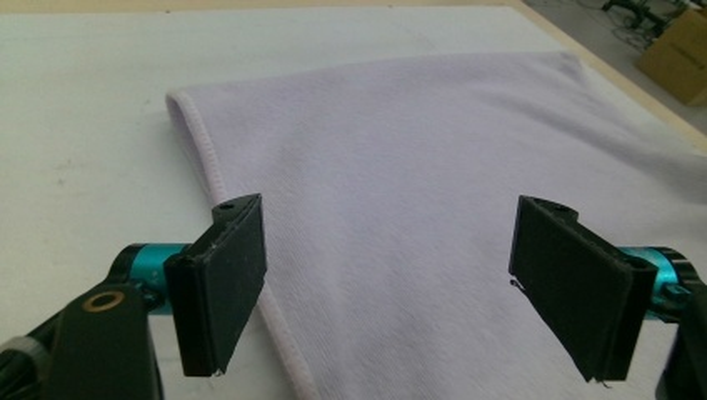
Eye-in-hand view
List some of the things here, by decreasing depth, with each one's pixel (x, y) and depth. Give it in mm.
brown cardboard box: [676, 60], 2087 mm
light purple towel: [391, 189], 201 mm

